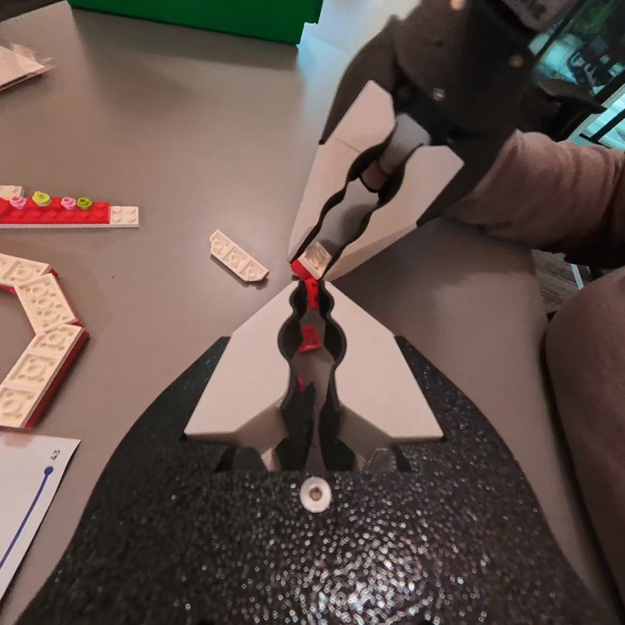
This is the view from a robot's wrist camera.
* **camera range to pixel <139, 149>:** 0.21 metres
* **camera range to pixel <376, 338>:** 0.10 metres
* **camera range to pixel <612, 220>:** 0.25 metres
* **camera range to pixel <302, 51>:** 0.38 metres
